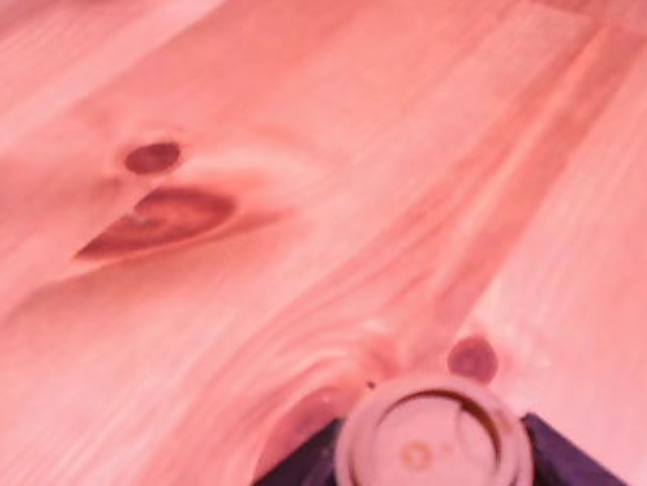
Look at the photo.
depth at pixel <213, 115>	9 inches
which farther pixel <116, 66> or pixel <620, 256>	pixel <116, 66>
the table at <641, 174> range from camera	8 inches
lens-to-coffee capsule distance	4 inches
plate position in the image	not in this picture
